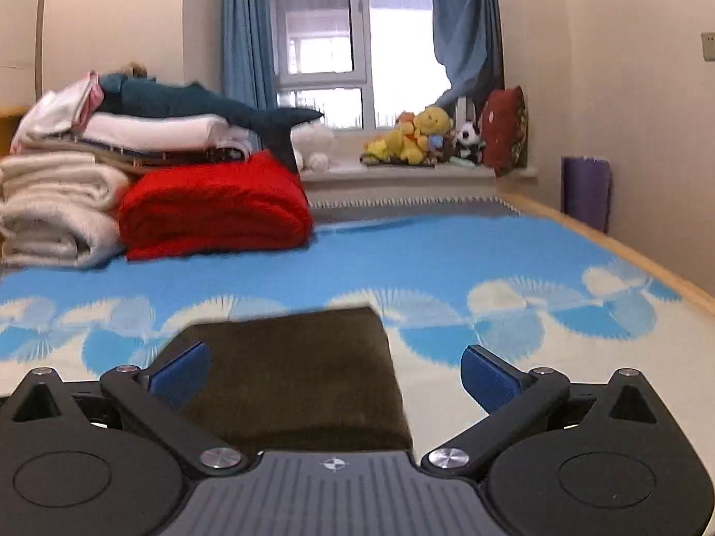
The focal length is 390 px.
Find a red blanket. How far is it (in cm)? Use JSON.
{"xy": [251, 205], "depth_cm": 104.6}
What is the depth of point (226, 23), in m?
1.90
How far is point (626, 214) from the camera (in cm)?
119.6
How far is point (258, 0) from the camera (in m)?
1.92
